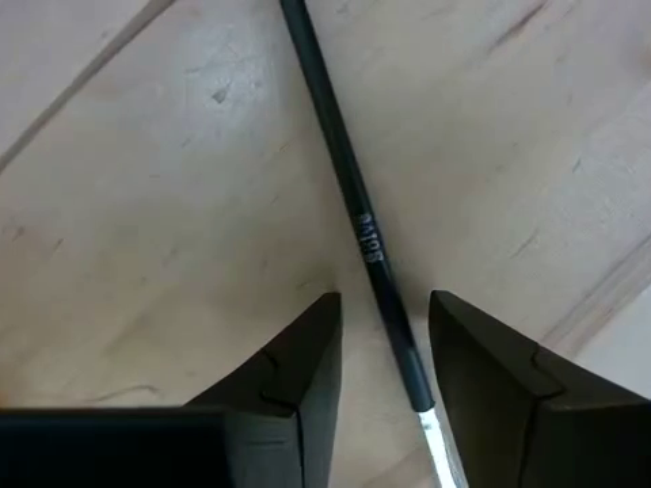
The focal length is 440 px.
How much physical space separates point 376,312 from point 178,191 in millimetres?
53

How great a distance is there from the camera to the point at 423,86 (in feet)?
0.312

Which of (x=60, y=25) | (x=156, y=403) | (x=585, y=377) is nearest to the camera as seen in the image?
(x=585, y=377)

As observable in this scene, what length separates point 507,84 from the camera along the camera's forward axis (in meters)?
0.096

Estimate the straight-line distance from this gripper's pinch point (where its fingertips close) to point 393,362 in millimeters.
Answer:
12

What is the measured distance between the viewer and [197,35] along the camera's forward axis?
9.1 cm

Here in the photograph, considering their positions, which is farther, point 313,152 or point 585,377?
point 313,152

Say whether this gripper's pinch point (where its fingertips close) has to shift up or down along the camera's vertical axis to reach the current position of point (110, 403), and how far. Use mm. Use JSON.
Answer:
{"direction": "down", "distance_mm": 21}

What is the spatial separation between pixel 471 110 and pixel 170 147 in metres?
0.066

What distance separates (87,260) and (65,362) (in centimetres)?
2.6

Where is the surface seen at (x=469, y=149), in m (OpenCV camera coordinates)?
(0.033, -0.022, 0.099)

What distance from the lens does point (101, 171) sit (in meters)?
0.096

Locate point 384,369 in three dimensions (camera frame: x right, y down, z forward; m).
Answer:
(0.015, 0.032, 0.111)

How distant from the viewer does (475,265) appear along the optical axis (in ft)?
0.347

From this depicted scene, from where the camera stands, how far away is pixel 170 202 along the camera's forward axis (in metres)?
0.099

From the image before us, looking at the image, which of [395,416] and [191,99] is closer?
[191,99]

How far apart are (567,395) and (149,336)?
8.8 centimetres

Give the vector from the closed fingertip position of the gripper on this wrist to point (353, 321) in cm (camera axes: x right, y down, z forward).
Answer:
(-1.0, 0.1, -0.1)

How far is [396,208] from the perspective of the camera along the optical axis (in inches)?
4.00

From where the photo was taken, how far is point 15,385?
0.107 m

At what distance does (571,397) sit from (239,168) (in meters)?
0.075

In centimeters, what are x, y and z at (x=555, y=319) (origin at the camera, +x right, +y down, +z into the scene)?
(5.9, 1.9, 11.1)

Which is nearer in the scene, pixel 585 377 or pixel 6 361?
pixel 585 377

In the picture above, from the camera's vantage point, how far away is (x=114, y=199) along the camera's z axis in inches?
3.86

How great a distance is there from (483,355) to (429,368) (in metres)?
0.035

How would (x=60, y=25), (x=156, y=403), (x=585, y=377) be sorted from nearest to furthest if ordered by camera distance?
1. (x=585, y=377)
2. (x=60, y=25)
3. (x=156, y=403)

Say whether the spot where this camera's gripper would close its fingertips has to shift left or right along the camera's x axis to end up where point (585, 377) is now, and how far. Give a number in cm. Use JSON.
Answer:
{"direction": "right", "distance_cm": 2.2}
